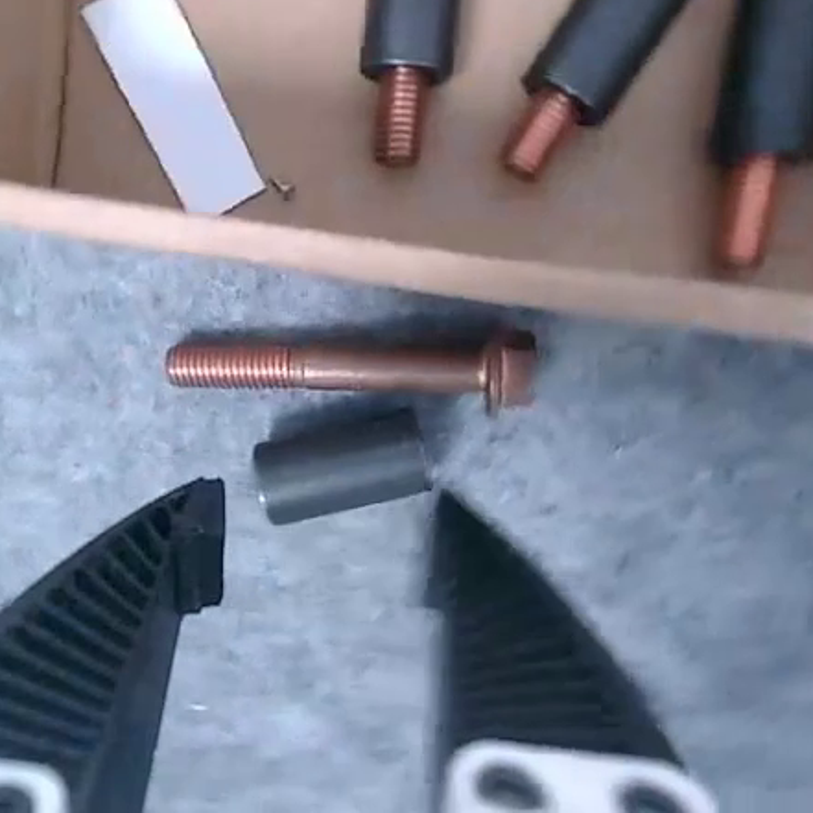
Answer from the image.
Operator: gripper aperture needed for the sleeve? Report lengths in millimetres. Digits only.
Robot: 17
Operator: How far away from the viewer does the sleeve sit? Report lengths in millimetres. Digits only.
Robot: 164
Operator: What does the sleeve measure lengthwise? Report lengths in millimetres. Digits only.
Robot: 34
Operator: Looking at this photo, what's the depth of the bare bolt? Report lengths in millimetres. Digits only.
Robot: 168
